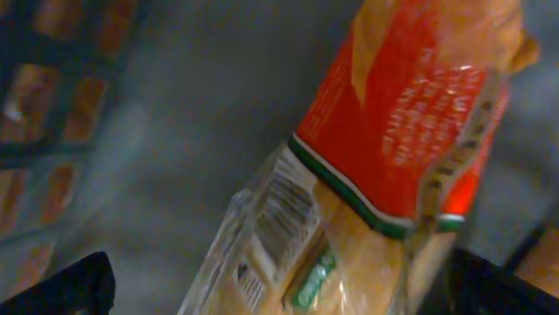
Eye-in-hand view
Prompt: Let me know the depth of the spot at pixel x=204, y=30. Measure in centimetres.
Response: Around 14.4 centimetres.

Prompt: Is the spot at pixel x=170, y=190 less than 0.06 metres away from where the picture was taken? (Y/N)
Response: N.

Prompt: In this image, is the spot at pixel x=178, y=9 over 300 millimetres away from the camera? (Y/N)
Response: N.

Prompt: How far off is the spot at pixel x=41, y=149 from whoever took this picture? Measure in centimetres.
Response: Around 13.1 centimetres.

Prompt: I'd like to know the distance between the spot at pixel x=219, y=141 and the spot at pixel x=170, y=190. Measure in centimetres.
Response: Around 3.2 centimetres.

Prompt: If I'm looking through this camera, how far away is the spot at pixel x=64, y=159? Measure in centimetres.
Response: Around 14.3 centimetres.

